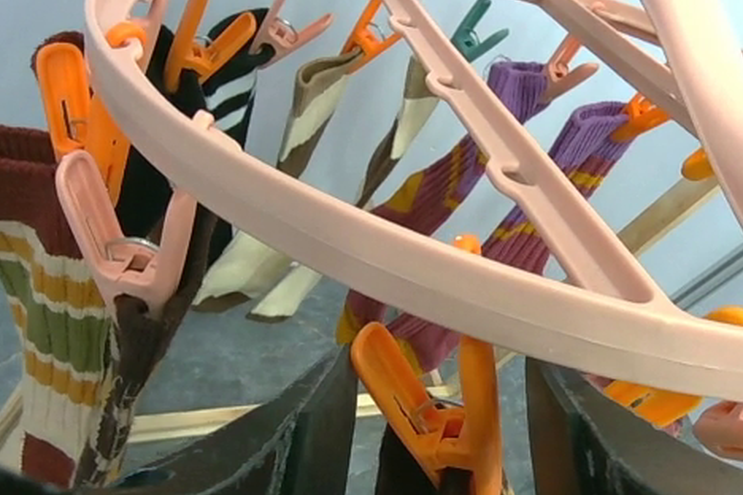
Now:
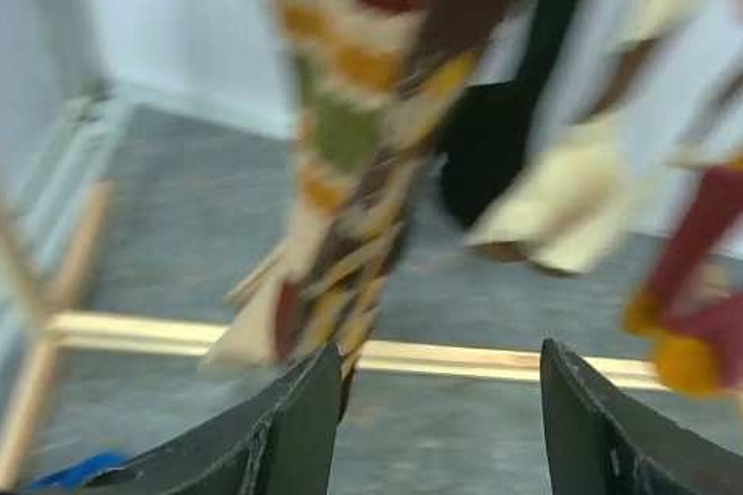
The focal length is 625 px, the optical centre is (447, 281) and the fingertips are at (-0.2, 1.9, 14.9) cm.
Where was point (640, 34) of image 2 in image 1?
[303, 140]
